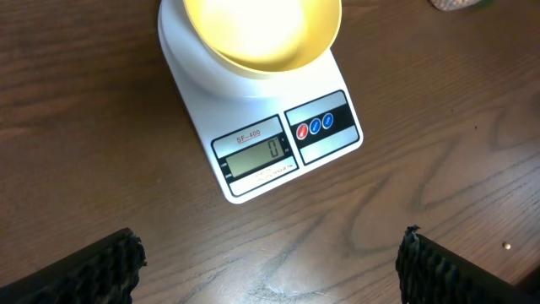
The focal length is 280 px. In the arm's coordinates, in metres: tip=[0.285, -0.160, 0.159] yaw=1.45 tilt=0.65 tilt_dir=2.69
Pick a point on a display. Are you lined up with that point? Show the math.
Display: pixel (257, 156)
Going straight down, the gripper lands at: (227, 214)
Error right in the image ≈ 0.024 m
Error up in the image ≈ 0.052 m
Image right, in the arm's axes = (cos(yaw), sin(yaw)) = (cos(1.45), sin(1.45)) = (0.121, 0.993)
Image up, in the arm's axes = (-sin(yaw), cos(yaw)) = (-0.993, 0.121)
Move = error right · image right + error up · image up = 0.024 · (0.121, 0.993) + 0.052 · (-0.993, 0.121) = (-0.049, 0.030) m
Goal = tip + move = (0.285, -0.160) + (-0.049, 0.030) = (0.236, -0.130) m
Length of the move = √((-0.049)² + 0.030²) = 0.057 m
Lined up (within 0.02 m)? 0.057 ≥ 0.02, so no
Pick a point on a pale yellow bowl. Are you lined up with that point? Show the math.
Pale yellow bowl: pixel (262, 35)
Going straight down, the gripper lands at: (227, 214)
Error right in the image ≈ 0.021 m
Error up in the image ≈ 0.154 m
Image right, in the arm's axes = (cos(yaw), sin(yaw)) = (cos(1.45), sin(1.45)) = (0.121, 0.993)
Image up, in the arm's axes = (-sin(yaw), cos(yaw)) = (-0.993, 0.121)
Move = error right · image right + error up · image up = 0.021 · (0.121, 0.993) + 0.154 · (-0.993, 0.121) = (-0.150, 0.039) m
Goal = tip + move = (0.285, -0.160) + (-0.150, 0.039) = (0.135, -0.121) m
Length of the move = √((-0.150)² + 0.039²) = 0.155 m
Lined up (within 0.02 m)? 0.155 ≥ 0.02, so no
